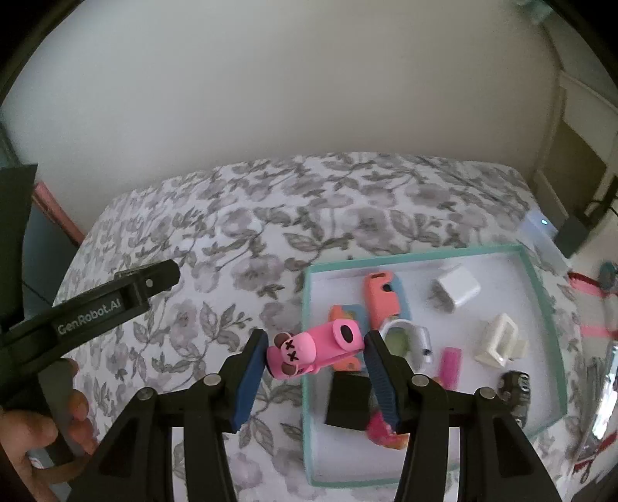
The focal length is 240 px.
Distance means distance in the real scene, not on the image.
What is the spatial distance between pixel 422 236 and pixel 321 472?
0.306m

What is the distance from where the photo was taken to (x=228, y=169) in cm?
48.9

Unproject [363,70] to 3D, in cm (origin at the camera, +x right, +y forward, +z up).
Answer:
(9.2, 31.4, 37.1)

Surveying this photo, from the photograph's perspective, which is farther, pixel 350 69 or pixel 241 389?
pixel 350 69

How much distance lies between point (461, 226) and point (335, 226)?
0.182m

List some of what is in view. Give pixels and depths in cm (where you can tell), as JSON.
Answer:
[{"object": "teal-rimmed white tray", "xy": [541, 294]}, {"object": "flowered bedsheet", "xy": [240, 232], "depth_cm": 36.1}, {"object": "white charger cube", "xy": [456, 289], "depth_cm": 21.8}, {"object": "cartoon-faced wristband", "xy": [315, 350], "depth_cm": 10.2}]

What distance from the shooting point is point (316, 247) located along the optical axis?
315mm

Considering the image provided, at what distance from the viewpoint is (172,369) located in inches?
10.15

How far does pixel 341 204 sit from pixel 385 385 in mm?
311

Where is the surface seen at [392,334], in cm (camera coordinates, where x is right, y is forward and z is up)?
(7.7, 21.9, -6.1)

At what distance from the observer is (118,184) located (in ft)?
2.019

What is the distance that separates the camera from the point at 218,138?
1.555 feet

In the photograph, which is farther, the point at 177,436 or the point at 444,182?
the point at 444,182

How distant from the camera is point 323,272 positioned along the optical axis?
273 millimetres

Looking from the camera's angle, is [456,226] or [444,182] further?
[444,182]

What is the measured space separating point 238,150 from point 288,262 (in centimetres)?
36.4

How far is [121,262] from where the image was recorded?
0.406 metres

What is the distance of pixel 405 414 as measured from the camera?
6.1 cm
